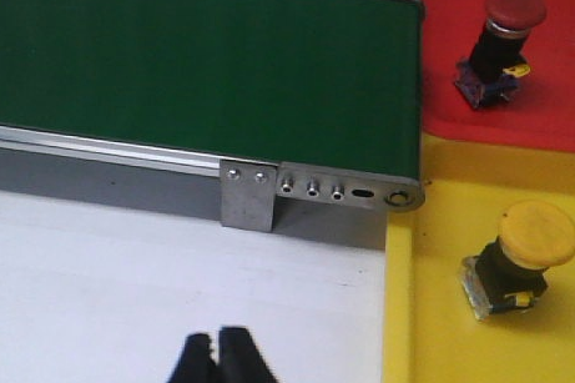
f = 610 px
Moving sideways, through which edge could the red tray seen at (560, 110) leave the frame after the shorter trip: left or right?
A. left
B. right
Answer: B
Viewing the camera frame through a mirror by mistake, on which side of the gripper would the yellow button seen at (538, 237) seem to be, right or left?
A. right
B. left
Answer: B
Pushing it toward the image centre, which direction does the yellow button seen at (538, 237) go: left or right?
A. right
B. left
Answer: B
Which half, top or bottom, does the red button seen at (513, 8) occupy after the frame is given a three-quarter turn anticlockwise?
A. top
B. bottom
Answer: B
